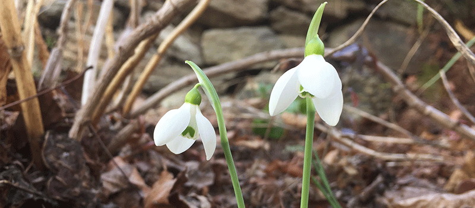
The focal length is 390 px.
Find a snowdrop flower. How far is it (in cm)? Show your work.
Pixel: (310, 86)
Opposite edges: (274, 86), (341, 89)
Size in the image = √((341 − 274)² + (89 − 86)²) = 67 px
Actual size ≈ 2.4 cm
Depth = focal length × actual size ÷ size in the image = 390 × 2.4 ÷ 67 = 14.0 cm
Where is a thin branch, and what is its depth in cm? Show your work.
Pixel: (214, 73)
Opposite edges: (129, 115), (302, 47)
Size in the image = √((302 − 129)² + (115 − 47)²) = 186 px
Actual size ≈ 14.7 cm
Depth = focal length × actual size ÷ size in the image = 390 × 14.7 ÷ 186 = 30.8 cm
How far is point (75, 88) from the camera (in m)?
0.282
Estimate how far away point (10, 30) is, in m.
0.194
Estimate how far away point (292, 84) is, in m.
0.142
